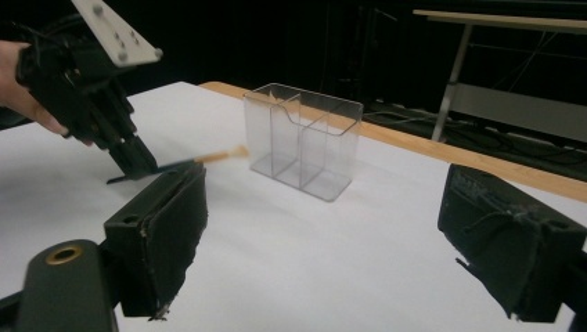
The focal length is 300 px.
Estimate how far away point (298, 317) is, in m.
0.23
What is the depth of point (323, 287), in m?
0.25
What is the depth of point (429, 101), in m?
2.08
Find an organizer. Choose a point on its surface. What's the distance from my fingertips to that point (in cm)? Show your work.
Where the fingertips would meet: at (316, 183), depth ≈ 11.2 cm
Organizer: at (281, 129), depth ≈ 33.5 cm
Forward = object depth - fingertip depth = 33.5 - 11.2 = 22.3 cm
Right of the fingertips ≈ -2.1 cm
Down from the fingertips ≈ -4.7 cm
Total distance = √(forward² + right² + down²) = √(22.3² + (-2.1)² + (-4.7)²) = 22.9 cm
